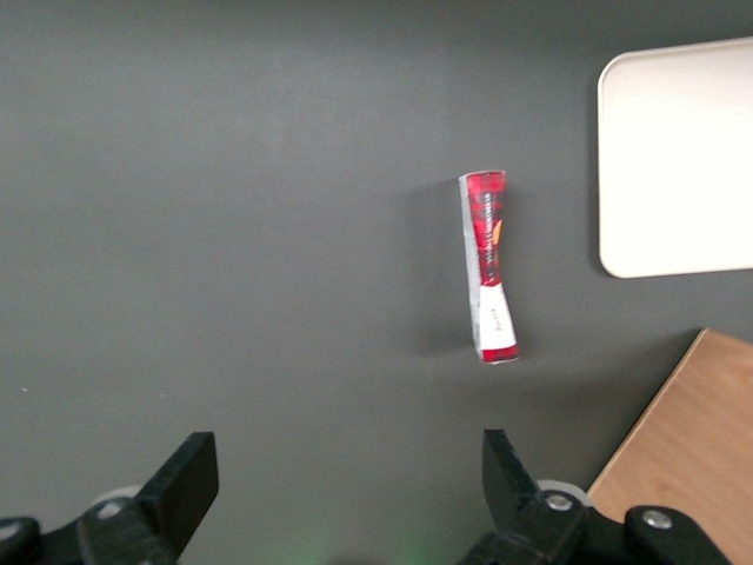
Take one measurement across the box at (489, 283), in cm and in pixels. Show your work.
Actual size ≈ 20.9 cm
Edge pixels: (481, 172), (495, 363)
Size in pixels = √((495 − 481)² + (363 − 172)²) = 192 px
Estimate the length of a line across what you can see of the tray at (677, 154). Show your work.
Actual size ≈ 27.0 cm
Edge pixels: (675, 47), (675, 273)
Size in pixels = 273 − 47 = 226 px
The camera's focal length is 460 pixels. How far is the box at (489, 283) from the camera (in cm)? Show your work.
Depth = focal length × actual size ÷ size in pixels = 460 × 20.9 ÷ 192 = 50.1 cm
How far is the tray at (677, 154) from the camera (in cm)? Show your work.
Depth = focal length × actual size ÷ size in pixels = 460 × 27.0 ÷ 226 = 55.0 cm
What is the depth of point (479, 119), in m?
0.56
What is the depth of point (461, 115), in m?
0.56
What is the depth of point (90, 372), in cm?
65.5
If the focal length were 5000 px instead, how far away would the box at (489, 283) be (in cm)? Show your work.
Depth = focal length × actual size ÷ size in pixels = 5000 × 20.9 ÷ 192 = 544.3 cm
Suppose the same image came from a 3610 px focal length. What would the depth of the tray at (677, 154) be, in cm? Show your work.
Depth = focal length × actual size ÷ size in pixels = 3610 × 27.0 ÷ 226 = 431.3 cm
